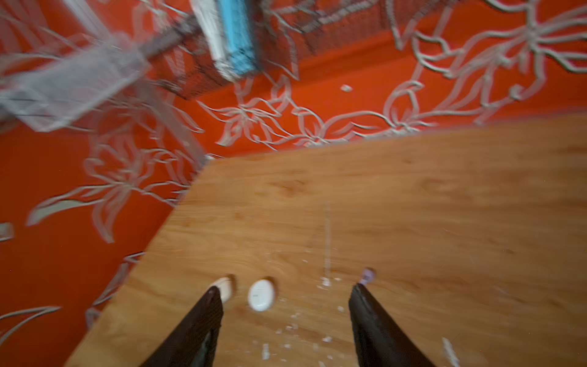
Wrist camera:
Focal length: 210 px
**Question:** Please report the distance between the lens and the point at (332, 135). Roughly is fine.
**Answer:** 630 millimeters

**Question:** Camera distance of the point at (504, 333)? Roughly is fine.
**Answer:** 244 millimeters

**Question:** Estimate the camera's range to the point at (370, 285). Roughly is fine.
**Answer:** 327 millimeters

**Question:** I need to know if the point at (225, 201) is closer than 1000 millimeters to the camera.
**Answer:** yes

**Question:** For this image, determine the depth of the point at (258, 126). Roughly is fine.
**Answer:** 695 millimeters

